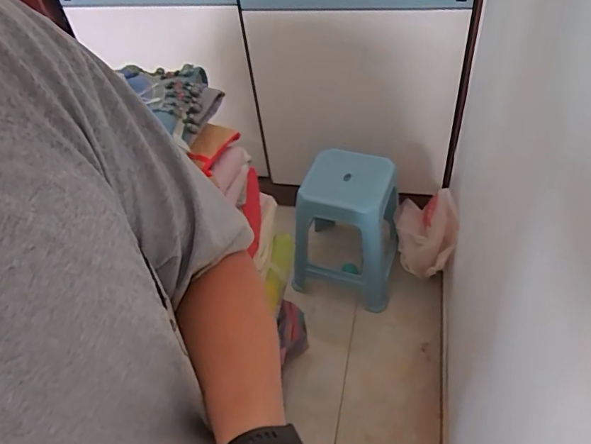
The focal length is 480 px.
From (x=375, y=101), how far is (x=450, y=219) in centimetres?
54.9

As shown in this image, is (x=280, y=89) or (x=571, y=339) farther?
(x=280, y=89)

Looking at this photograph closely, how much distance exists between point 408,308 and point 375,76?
0.842 m

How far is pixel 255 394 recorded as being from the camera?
32.8cm

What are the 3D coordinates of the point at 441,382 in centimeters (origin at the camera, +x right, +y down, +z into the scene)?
(47.3, 52.2, 155.3)

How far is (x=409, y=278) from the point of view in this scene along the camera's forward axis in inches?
69.04

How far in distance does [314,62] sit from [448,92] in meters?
0.489

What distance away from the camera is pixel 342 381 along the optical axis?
5.536ft

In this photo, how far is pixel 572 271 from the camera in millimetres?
1167

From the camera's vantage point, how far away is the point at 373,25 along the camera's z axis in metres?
1.532

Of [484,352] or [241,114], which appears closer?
[484,352]

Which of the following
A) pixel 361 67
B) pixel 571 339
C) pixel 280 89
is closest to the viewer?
pixel 571 339

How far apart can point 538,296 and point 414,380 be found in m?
0.539

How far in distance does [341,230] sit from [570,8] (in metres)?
1.469

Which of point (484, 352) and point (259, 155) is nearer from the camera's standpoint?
point (484, 352)

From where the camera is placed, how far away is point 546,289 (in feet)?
4.022

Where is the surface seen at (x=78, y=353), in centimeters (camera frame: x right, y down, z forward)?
(-11.0, 6.6, 24.2)

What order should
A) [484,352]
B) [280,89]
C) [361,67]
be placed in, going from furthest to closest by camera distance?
[280,89] > [361,67] > [484,352]

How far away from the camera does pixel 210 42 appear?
174.9 centimetres

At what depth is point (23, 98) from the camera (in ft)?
0.825

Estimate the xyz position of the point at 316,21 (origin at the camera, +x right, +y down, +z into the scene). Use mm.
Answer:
(69, -658, 1571)

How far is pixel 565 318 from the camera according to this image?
1184 millimetres

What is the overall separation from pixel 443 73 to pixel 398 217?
1.716 ft
